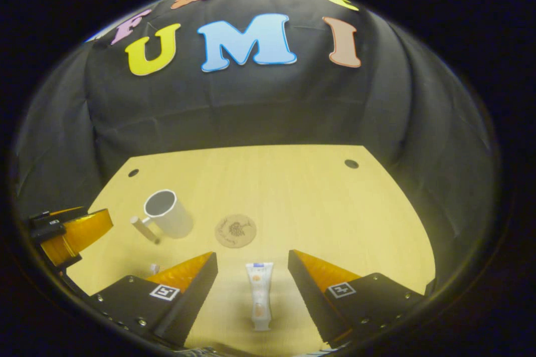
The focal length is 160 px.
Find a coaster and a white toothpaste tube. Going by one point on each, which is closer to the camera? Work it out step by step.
Coaster: at (235, 230), depth ≈ 34.0 cm
White toothpaste tube: at (259, 295), depth ≈ 21.8 cm
Depths: 21.8 < 34.0
Answer: white toothpaste tube
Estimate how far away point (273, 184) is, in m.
0.460
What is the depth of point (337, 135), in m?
0.598
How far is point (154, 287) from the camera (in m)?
0.061
